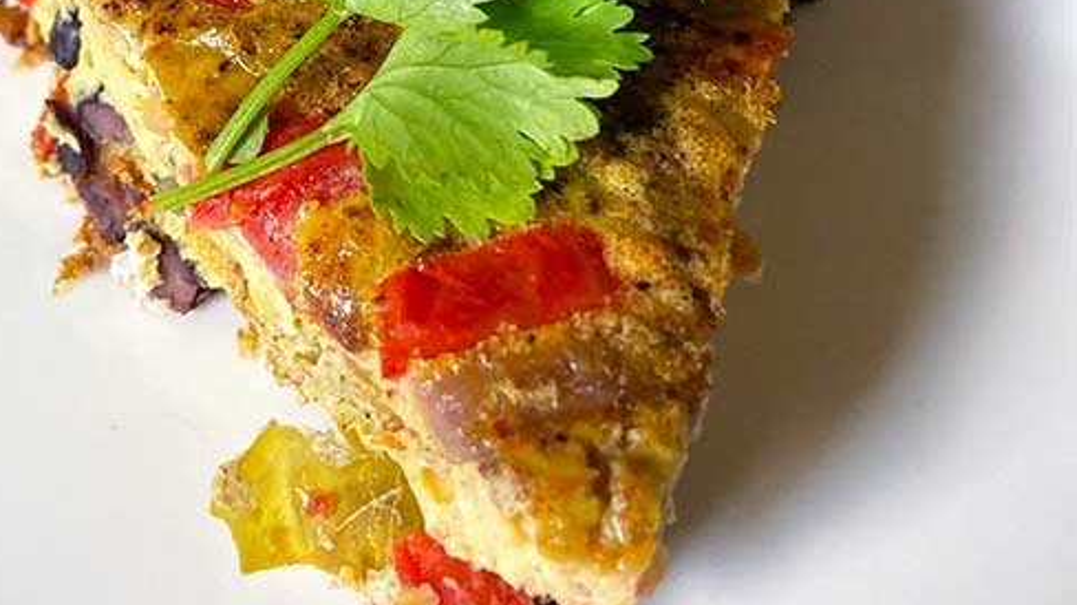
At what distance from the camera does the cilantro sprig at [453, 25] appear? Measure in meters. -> 0.316
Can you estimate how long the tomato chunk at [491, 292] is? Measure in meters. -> 0.024
